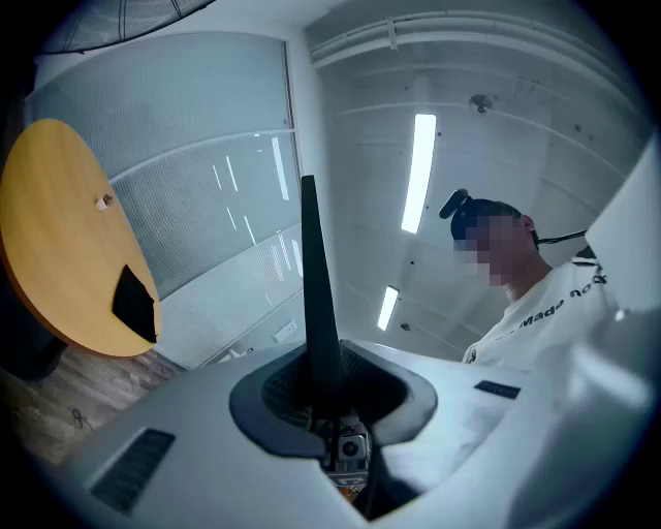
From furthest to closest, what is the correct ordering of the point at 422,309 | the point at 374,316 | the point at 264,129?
the point at 374,316 → the point at 422,309 → the point at 264,129

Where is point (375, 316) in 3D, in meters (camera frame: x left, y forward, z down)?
(-1.108, 3.575, 1.256)

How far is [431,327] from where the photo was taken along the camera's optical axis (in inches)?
112.36

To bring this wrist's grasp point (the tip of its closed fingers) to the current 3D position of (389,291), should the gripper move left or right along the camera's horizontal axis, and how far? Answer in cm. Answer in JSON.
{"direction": "right", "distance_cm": 95.8}

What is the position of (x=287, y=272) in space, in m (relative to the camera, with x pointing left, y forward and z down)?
(0.601, 2.205, 0.110)

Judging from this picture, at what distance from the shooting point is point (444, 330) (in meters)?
2.663

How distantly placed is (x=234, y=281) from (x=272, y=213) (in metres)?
0.890

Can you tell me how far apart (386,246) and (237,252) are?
2396 mm

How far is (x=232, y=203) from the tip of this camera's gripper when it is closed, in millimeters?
1646

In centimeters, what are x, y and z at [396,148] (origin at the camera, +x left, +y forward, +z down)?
(-92.2, 177.2, -161.2)

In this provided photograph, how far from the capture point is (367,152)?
80.59 inches

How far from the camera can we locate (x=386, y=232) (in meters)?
2.627

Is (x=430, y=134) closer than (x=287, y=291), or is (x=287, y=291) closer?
(x=430, y=134)

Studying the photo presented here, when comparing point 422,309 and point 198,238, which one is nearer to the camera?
point 198,238

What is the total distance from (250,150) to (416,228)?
1.907m

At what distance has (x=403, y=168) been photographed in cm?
189.2

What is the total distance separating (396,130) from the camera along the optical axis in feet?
5.223

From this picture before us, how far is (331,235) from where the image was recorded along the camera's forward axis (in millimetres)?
2630

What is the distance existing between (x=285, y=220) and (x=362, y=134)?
5.552 feet

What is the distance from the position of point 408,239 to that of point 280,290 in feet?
7.217

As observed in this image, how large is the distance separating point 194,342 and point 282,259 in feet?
5.034

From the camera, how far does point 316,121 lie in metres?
1.506

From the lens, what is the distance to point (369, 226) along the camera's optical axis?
2.792 m

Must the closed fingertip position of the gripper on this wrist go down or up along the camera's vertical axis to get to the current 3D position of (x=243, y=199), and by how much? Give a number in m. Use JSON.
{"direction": "up", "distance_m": 0.694}

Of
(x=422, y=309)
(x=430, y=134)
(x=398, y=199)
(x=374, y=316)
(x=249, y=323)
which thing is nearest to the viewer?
(x=430, y=134)

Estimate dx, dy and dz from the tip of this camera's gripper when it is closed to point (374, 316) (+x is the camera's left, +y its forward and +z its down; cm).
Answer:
(-107.9, 348.1, 120.7)

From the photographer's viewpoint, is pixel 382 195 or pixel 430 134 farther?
pixel 382 195
